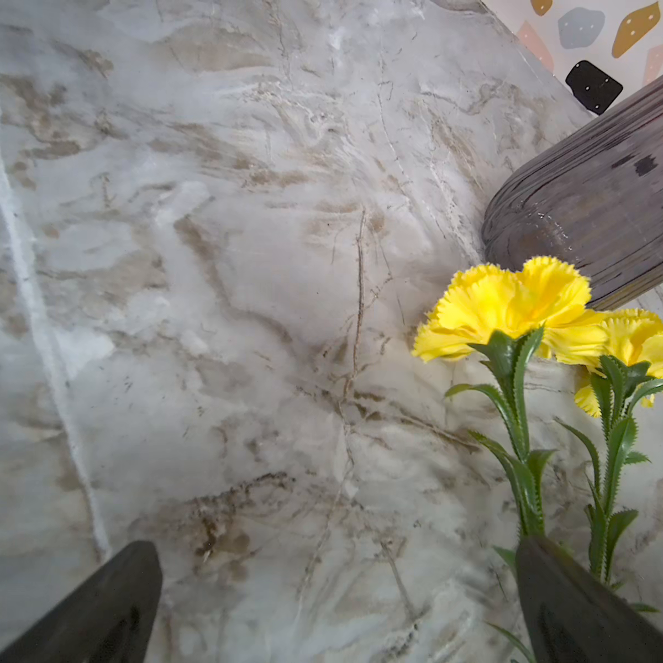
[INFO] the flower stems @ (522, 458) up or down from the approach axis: Down.
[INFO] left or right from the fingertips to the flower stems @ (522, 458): Right.
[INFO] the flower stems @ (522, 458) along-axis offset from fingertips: 0.077 m.
